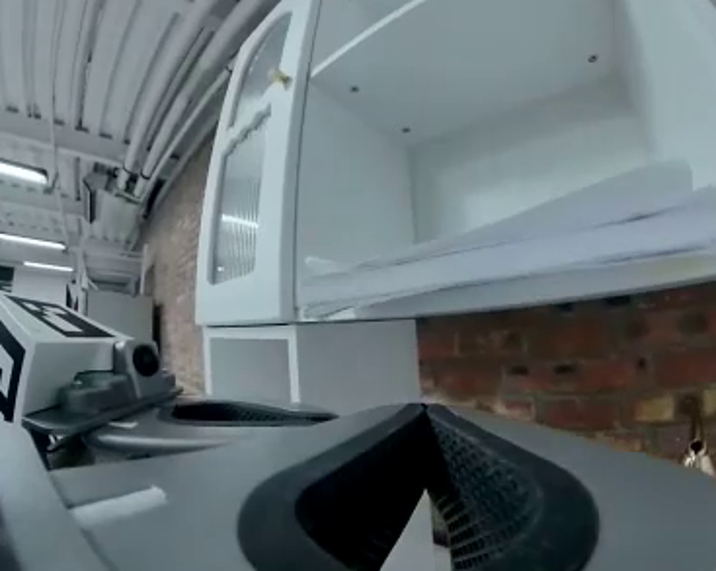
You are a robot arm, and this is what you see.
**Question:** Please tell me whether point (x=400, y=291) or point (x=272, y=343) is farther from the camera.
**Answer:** point (x=272, y=343)

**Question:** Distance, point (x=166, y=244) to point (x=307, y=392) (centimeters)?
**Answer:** 244.4

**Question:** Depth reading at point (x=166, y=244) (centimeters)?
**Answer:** 223.1

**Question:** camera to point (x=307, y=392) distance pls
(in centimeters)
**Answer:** 31.7

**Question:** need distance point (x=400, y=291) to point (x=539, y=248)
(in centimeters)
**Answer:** 8.0

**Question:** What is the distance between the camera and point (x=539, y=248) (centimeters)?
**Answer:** 12.6

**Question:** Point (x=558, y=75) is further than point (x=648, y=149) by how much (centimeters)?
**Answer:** 5.4

